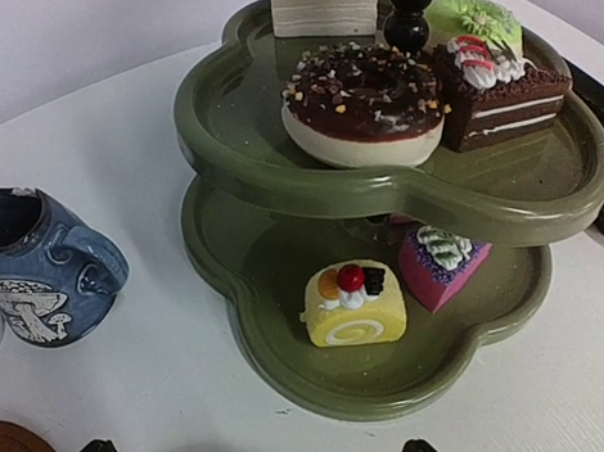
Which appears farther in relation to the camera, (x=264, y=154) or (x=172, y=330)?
(x=172, y=330)

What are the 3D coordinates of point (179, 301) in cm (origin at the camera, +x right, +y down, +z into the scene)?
(-8.3, 5.1, 28.6)

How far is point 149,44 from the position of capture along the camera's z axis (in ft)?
1.628

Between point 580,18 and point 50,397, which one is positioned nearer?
point 50,397

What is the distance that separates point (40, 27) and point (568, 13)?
0.886 meters

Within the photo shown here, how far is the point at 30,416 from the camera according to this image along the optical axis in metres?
0.223

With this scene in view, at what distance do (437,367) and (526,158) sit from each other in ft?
0.449

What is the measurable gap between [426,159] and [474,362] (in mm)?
160

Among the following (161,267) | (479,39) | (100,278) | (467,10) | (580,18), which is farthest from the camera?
(580,18)

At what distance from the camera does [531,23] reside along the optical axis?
0.632m

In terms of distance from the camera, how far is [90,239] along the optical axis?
8.68 inches

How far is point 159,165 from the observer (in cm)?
37.2

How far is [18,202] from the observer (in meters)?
0.234

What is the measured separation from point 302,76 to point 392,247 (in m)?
0.177

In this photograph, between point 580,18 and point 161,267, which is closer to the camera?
point 161,267

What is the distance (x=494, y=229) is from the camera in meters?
0.150

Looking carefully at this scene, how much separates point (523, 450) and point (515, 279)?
12.5cm

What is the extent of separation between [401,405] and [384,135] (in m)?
0.160

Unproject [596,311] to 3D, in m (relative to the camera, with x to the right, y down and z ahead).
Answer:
(0.234, 0.064, 0.288)

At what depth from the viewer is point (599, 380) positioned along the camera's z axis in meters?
0.252

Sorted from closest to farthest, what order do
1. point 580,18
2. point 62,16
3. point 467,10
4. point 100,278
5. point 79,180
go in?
point 467,10
point 100,278
point 79,180
point 62,16
point 580,18

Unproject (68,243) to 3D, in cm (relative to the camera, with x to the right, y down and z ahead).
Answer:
(-12.8, 0.9, 21.7)

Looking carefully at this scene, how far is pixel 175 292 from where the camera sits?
0.954 ft
